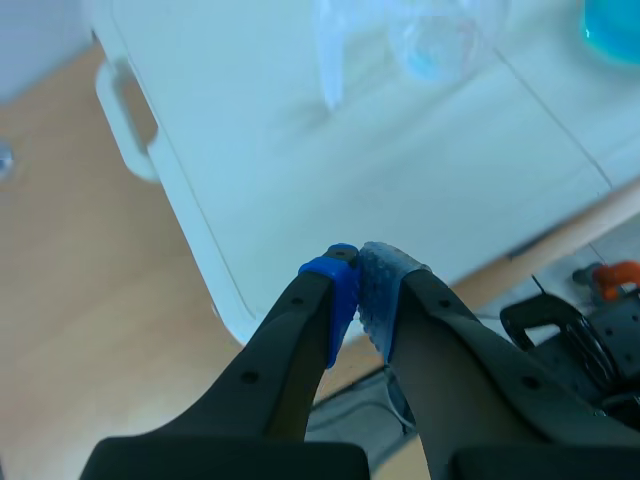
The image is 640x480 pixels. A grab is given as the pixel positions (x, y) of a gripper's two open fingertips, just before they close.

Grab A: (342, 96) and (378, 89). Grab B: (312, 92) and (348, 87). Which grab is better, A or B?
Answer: B

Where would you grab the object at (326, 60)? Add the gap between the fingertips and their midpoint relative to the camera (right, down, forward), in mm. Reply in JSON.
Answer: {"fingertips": [[303, 77], [358, 67]], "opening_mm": 44, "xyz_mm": [5, -138, 307]}

